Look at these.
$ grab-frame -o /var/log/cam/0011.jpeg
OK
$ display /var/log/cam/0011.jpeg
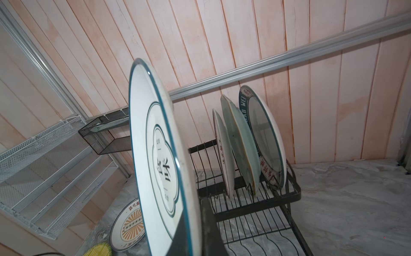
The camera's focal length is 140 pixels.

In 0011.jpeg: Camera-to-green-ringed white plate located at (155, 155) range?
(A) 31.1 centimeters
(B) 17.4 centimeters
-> (B)
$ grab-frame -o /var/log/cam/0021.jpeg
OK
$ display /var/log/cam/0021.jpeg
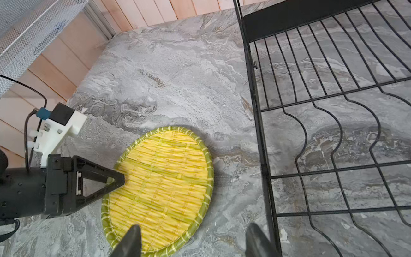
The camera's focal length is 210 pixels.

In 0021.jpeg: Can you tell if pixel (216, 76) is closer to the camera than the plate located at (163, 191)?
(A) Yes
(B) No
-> (B)
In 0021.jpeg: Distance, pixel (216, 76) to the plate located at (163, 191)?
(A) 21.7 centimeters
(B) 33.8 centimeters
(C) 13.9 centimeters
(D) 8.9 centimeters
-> (A)
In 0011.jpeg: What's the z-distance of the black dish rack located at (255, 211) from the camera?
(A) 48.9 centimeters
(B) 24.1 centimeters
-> (B)
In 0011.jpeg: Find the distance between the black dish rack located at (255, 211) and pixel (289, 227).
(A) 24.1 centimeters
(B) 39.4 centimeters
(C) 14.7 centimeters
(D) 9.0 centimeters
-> (A)
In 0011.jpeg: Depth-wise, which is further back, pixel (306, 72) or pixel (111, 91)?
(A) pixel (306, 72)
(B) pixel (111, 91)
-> (B)
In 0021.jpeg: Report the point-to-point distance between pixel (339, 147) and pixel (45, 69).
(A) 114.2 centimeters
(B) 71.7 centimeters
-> (B)
